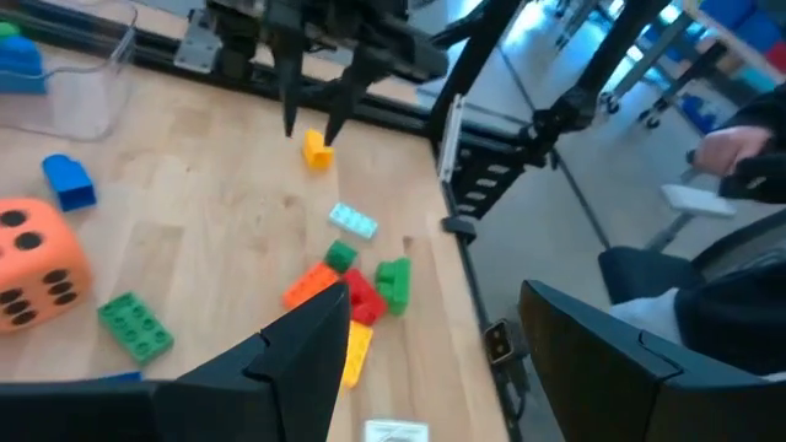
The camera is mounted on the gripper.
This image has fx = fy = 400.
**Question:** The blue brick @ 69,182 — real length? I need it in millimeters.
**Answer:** close to 60mm

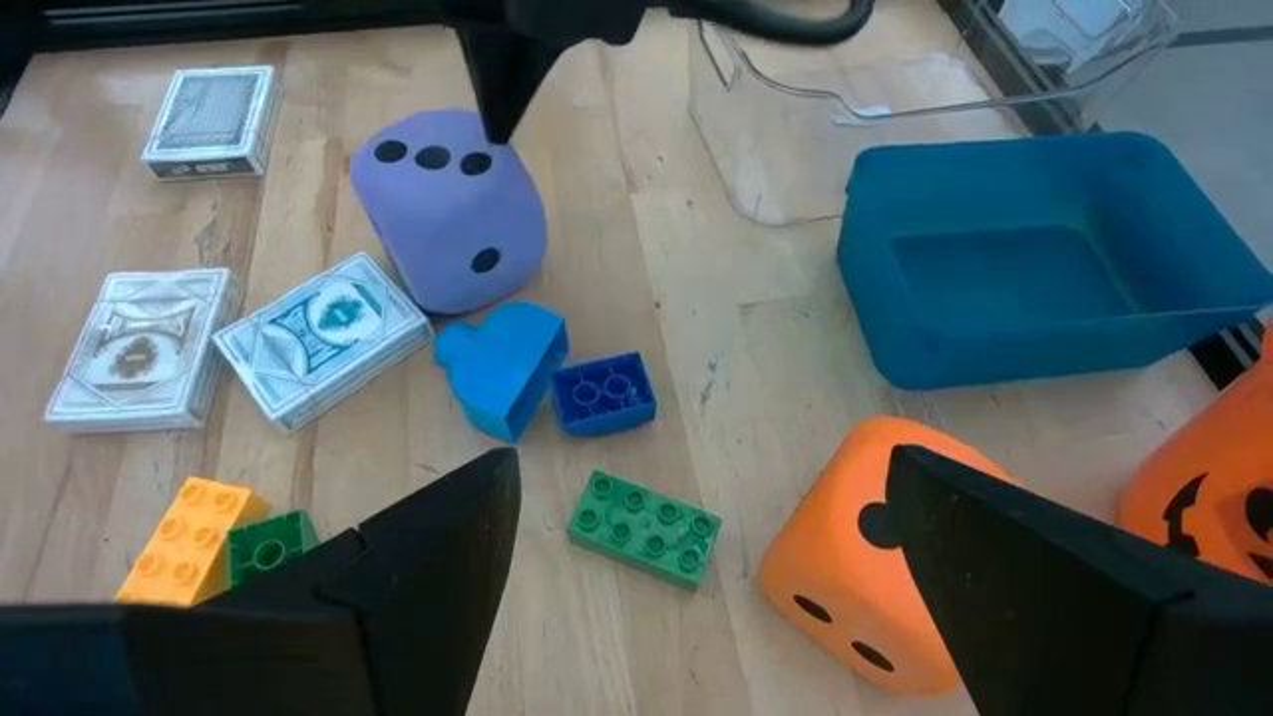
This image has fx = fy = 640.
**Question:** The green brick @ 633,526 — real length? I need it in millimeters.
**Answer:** close to 62mm

